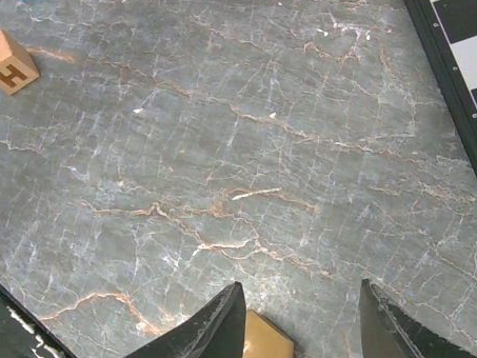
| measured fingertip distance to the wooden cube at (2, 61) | 333 mm |
